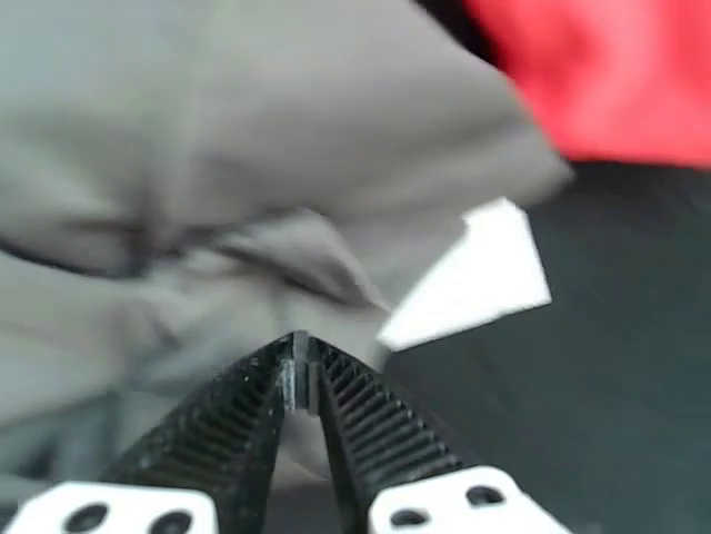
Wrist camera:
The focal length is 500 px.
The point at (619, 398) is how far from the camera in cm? 16.7 centimeters
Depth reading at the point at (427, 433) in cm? 10.5 centimeters
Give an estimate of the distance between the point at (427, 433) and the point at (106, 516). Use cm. 6.0 centimeters
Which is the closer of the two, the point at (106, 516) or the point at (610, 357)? the point at (106, 516)
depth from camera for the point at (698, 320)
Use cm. 16.3 centimeters
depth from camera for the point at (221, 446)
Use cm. 10.1 centimeters
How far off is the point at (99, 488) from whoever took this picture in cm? 8.4 centimeters
